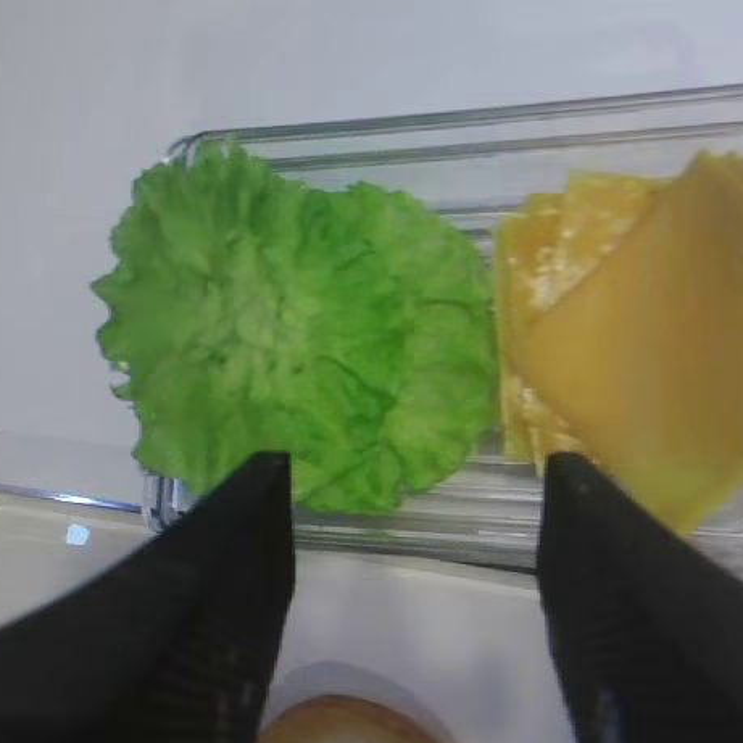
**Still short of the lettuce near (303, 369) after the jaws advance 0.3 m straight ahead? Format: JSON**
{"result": false}

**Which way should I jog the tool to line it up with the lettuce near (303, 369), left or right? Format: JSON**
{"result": "left"}

